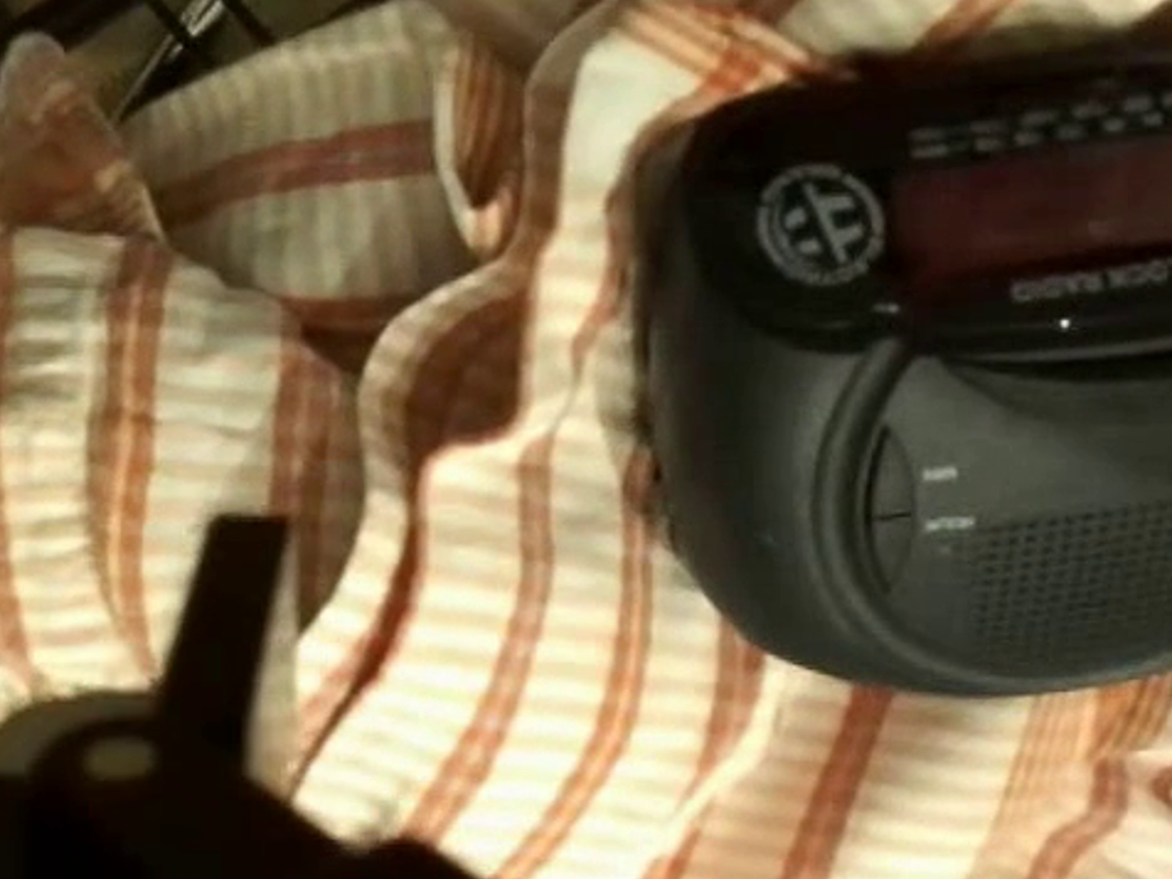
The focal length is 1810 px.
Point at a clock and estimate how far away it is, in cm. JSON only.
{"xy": [1084, 365], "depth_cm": 26.5}
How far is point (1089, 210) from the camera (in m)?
0.269
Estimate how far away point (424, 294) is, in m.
0.297
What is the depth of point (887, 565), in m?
0.282
